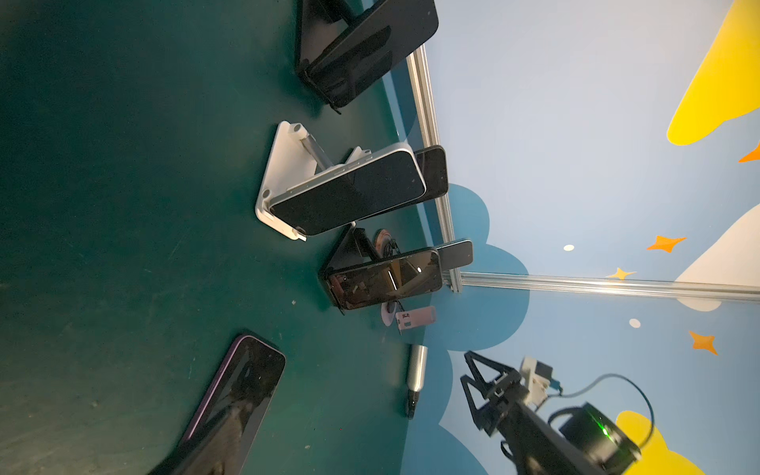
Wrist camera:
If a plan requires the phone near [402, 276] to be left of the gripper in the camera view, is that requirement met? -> no
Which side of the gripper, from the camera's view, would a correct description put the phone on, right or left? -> right
